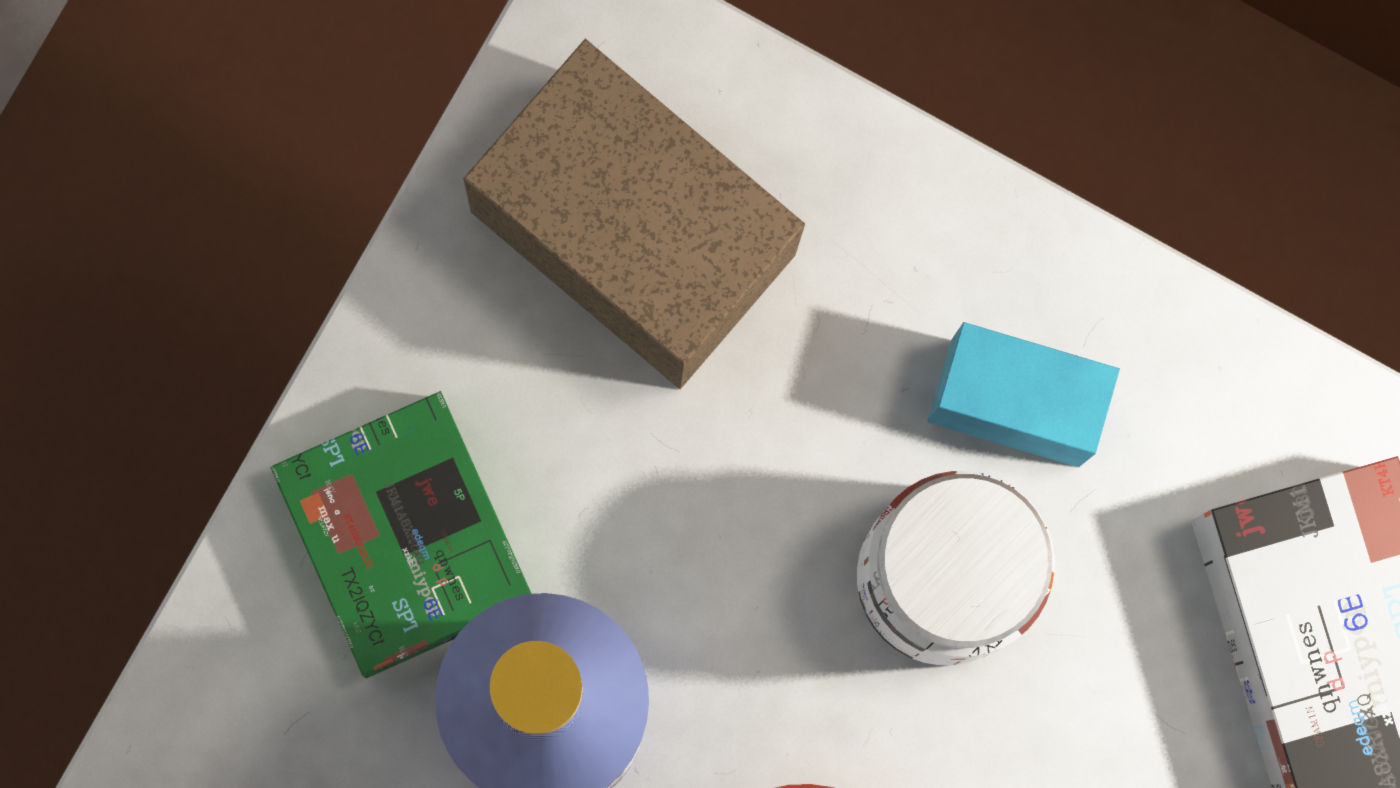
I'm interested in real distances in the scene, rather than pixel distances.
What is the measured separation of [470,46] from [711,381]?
0.907 metres

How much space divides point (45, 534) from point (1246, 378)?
103.9cm

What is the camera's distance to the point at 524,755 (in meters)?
1.334

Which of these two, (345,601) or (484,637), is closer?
(484,637)

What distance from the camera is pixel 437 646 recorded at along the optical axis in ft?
5.119

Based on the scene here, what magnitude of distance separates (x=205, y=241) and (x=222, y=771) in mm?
915

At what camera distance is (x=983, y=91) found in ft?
8.038

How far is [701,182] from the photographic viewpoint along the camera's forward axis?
1501mm

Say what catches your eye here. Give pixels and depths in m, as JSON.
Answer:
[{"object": "box", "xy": [632, 213], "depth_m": 1.499}]

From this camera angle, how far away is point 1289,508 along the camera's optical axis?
1.522m

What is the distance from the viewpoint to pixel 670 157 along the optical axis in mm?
1502

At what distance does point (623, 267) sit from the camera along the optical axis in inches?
58.93

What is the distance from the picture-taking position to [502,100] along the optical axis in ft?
5.211

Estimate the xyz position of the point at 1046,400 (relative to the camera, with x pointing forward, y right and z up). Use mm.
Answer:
(1522, 136, -3)

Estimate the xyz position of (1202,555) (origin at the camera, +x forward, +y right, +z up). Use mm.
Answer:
(1570, 203, -65)

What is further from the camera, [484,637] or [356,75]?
[356,75]

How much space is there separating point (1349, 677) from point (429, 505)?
368 millimetres

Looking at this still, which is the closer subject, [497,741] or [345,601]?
[497,741]
